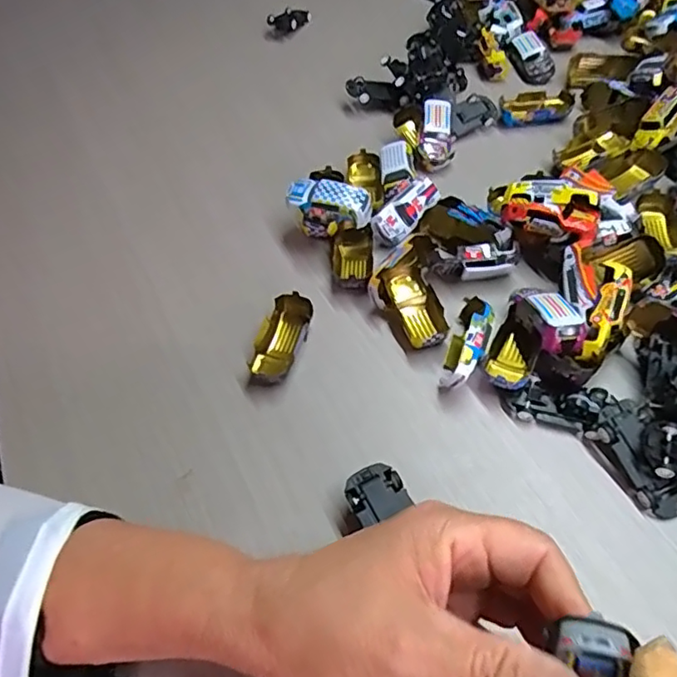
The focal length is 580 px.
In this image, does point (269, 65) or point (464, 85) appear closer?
point (464, 85)

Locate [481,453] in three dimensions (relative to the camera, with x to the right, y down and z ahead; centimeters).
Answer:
(8.4, 6.8, 34.0)

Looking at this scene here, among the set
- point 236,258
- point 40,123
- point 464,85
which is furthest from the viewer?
point 236,258

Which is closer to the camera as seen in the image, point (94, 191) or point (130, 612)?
point (130, 612)

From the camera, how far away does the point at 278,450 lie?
0.35m

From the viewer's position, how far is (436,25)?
569 millimetres

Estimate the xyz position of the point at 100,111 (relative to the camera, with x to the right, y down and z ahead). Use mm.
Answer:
(-509, -484, 1237)

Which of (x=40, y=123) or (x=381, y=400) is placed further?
(x=40, y=123)

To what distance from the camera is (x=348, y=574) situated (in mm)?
211

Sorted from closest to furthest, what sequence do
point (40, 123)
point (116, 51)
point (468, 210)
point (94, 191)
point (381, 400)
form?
point (381, 400), point (468, 210), point (116, 51), point (40, 123), point (94, 191)

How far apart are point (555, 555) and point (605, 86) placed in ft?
1.46

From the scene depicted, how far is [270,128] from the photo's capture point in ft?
4.74

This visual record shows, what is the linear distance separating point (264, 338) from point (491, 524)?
213mm

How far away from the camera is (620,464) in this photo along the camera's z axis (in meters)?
0.32

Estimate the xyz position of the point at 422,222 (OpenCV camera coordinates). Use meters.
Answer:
(0.064, -0.088, 0.441)

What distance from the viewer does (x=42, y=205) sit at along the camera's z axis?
141.6 cm

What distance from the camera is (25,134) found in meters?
1.27

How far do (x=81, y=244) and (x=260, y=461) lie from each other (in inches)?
54.06

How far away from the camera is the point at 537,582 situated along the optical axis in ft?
0.69

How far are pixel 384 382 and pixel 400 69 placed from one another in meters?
0.33

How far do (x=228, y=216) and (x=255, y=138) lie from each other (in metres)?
0.25

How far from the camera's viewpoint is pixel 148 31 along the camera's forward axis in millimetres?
1081

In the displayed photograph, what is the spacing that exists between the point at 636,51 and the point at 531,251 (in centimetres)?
27.9
